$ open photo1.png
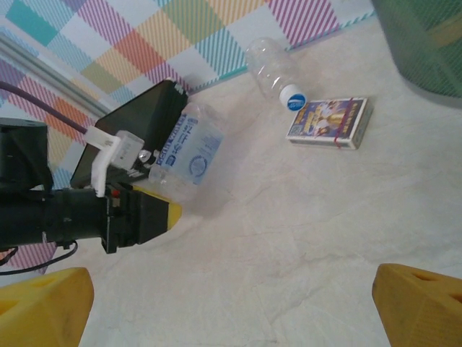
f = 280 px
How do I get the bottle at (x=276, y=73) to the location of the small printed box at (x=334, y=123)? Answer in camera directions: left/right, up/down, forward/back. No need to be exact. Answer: 0.06 m to the right / 0.08 m down / 0.05 m back
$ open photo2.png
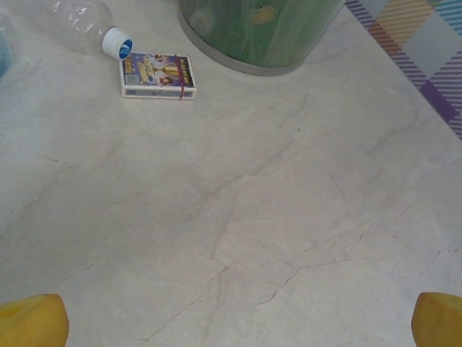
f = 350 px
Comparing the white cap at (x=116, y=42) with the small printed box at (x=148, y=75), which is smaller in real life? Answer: the white cap
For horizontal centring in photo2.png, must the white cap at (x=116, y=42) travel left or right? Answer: right
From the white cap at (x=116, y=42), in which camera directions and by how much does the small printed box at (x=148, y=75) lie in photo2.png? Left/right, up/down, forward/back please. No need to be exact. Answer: 0.03 m to the right / 0.03 m down / 0.02 m forward
